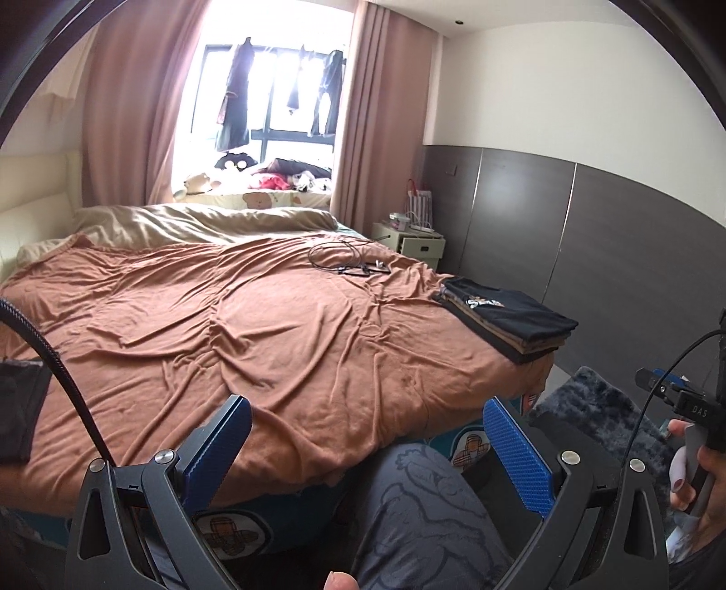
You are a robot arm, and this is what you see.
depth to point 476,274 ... 181.7 centimetres
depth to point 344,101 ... 149.8 centimetres
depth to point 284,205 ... 178.2 centimetres
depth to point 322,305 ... 70.5 centimetres
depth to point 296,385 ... 43.3 centimetres
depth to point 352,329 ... 62.1 centimetres
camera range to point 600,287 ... 107.3 centimetres
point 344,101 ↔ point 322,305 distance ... 163.2 centimetres
